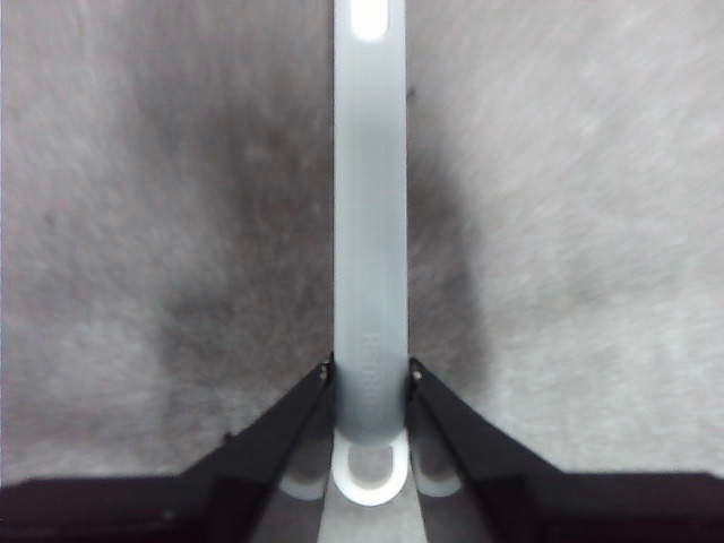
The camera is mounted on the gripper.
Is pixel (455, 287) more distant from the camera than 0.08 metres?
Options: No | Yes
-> Yes
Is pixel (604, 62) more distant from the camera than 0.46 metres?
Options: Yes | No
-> No
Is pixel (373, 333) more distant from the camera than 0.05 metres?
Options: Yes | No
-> Yes
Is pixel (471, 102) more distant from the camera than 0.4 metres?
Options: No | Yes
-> No
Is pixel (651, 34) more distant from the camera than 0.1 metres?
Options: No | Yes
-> Yes
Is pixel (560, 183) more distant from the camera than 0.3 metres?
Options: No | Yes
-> No
